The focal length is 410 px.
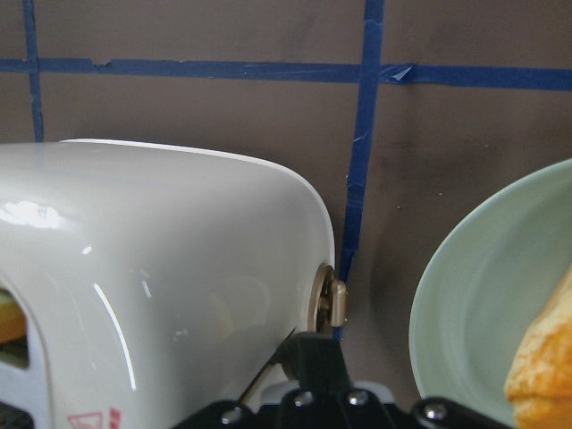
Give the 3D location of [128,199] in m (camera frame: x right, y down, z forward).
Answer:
(-0.053, -0.004, 0.133)

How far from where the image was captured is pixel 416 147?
0.743 ft

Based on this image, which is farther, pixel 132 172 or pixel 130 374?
pixel 132 172

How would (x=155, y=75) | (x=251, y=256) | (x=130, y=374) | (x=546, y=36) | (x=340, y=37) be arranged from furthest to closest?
(x=155, y=75) > (x=340, y=37) > (x=546, y=36) > (x=251, y=256) > (x=130, y=374)

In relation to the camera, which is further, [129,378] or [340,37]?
[340,37]

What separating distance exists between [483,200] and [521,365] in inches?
3.38

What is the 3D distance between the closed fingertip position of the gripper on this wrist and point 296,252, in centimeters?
5.3

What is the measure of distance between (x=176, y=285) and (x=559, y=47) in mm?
203

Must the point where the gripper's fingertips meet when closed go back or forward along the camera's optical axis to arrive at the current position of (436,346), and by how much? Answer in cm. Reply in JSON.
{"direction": "forward", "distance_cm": 7.5}

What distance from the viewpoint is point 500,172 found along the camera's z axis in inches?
8.48

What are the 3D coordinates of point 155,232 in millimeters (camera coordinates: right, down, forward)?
(-41, 6, 125)

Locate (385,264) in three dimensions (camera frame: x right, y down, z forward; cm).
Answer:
(5.6, 3.1, 24.8)

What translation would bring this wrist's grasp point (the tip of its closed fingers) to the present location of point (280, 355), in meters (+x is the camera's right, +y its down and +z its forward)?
(-0.015, -0.002, 0.006)

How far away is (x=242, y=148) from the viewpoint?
0.261 meters

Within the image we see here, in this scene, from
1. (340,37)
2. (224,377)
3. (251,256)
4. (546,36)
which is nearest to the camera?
(224,377)

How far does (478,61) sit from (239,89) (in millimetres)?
134

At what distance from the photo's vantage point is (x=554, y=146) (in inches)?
8.05

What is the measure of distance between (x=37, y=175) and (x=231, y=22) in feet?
0.496

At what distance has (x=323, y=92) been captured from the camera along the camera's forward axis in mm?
236

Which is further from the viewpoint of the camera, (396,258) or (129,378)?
(396,258)

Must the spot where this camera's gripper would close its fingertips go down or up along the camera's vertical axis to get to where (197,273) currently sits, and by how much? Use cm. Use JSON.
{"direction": "up", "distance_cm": 4.1}

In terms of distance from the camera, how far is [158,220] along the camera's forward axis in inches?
5.09

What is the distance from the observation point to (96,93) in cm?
28.9

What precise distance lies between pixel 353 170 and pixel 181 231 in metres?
0.134

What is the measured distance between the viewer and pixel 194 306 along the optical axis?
0.403ft

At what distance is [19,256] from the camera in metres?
0.116

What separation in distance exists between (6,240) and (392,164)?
7.23 inches
